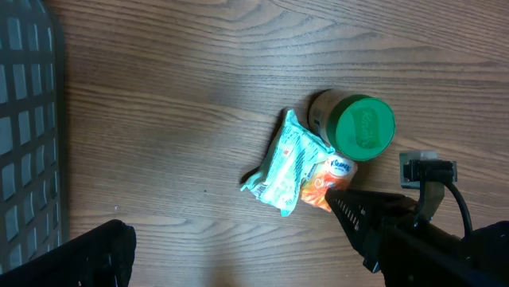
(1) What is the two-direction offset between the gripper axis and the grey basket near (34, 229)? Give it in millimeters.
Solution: Left 201 mm, down 101 mm
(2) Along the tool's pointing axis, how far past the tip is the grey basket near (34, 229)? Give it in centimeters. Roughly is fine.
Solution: About 10 cm
